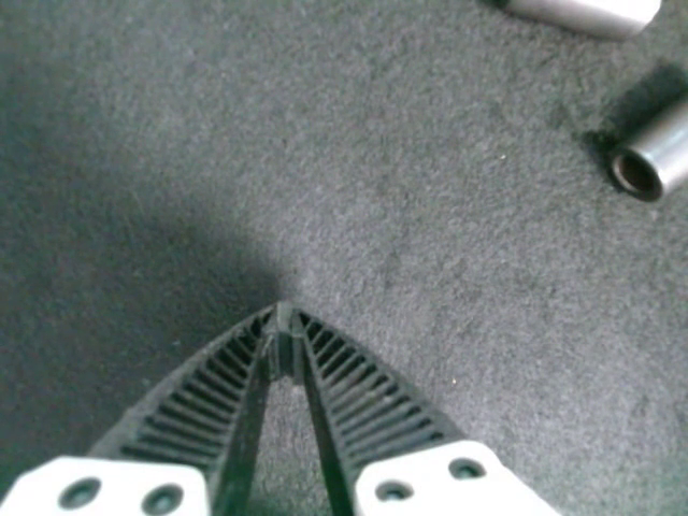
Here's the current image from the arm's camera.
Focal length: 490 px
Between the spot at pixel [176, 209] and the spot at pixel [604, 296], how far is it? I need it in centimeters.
Around 13.7 cm.
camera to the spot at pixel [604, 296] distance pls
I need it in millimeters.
That's 154 mm.
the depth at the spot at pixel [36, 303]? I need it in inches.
Its depth is about 6.1 in.
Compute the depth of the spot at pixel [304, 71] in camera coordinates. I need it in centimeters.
About 15.4 cm from the camera.
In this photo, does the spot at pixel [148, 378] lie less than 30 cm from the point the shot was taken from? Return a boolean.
true
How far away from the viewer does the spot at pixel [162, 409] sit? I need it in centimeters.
8.6 cm.
